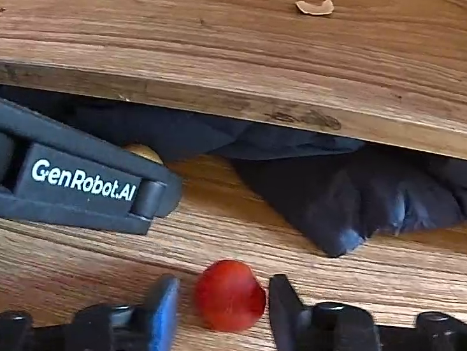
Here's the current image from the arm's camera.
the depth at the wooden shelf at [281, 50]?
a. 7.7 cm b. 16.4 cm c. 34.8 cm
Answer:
b.
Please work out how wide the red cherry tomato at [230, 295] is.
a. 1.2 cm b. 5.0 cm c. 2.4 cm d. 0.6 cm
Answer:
c.
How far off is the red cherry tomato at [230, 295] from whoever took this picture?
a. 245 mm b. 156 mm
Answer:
b.
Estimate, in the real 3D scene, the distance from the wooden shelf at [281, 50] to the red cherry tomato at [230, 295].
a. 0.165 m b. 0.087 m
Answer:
b.
